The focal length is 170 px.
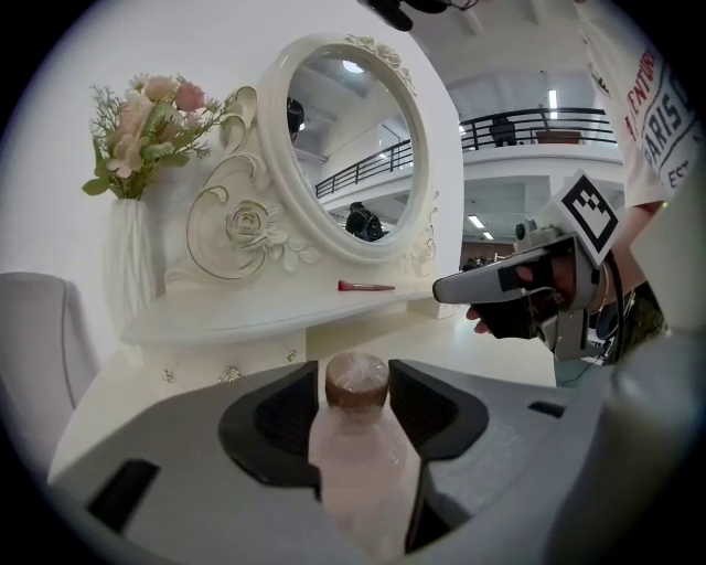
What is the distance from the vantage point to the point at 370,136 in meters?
3.430

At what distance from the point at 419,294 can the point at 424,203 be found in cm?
32.1

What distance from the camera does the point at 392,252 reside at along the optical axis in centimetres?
41.9

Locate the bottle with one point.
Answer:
(360, 452)

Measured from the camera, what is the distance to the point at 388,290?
333 millimetres

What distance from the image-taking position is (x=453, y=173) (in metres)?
0.676

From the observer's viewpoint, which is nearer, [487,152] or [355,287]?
[355,287]

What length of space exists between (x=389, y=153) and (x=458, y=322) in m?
4.310

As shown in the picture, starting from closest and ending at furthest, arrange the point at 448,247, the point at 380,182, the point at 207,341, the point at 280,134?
the point at 207,341 → the point at 280,134 → the point at 448,247 → the point at 380,182

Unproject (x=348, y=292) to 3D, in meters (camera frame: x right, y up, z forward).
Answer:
(-0.011, -0.019, 0.289)

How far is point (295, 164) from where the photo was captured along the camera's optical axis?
22.5 centimetres

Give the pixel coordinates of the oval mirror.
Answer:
[353,142]

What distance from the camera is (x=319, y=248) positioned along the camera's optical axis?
0.974ft

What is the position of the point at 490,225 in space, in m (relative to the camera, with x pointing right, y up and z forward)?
(4.001, 1.666, 3.971)

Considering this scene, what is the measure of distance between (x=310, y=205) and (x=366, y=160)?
14.836ft

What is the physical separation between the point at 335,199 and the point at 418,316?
468.0 cm

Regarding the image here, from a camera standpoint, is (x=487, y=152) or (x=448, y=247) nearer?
(x=448, y=247)

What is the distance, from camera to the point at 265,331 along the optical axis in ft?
0.470

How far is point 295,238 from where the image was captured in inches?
10.45
